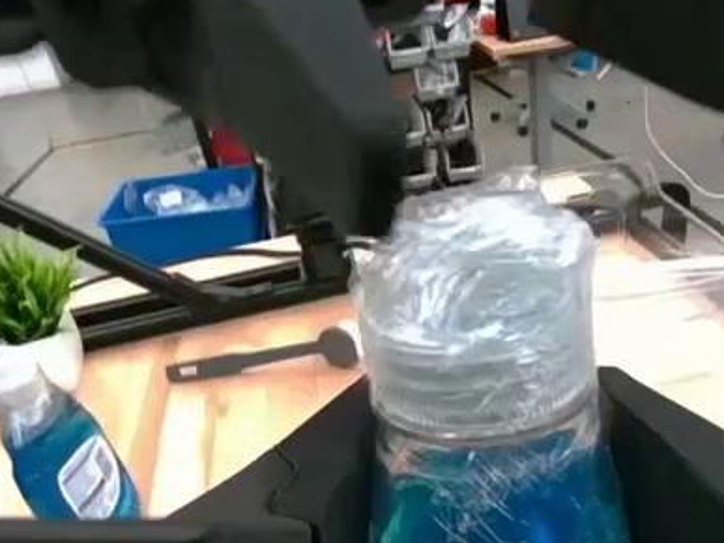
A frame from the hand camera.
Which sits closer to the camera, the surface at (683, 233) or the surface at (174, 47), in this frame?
The surface at (174, 47)

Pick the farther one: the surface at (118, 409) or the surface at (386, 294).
The surface at (118, 409)

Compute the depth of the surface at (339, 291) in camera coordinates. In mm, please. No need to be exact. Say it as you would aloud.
Seven hundred two millimetres

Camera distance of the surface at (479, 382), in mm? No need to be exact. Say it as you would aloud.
Seventy millimetres

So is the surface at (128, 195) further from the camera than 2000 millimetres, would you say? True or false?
True

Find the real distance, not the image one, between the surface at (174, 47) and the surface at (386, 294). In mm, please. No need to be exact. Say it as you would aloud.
Fifty-four millimetres

